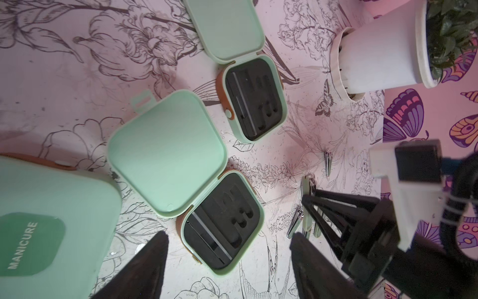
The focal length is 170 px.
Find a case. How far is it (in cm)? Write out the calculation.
Location: (168, 153)
Edges: (154, 209), (224, 145)
Span in the image = sqrt((224 - 154)^2 + (209 - 145)^2) = 95 px
Physical span ≈ 10.3 cm
Distance from the camera = focal length * physical span / span in the image = 170 * 10.3 / 95 = 18.4 cm
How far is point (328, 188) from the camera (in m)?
0.38
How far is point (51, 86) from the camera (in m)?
0.14
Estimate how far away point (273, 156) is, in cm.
28.5
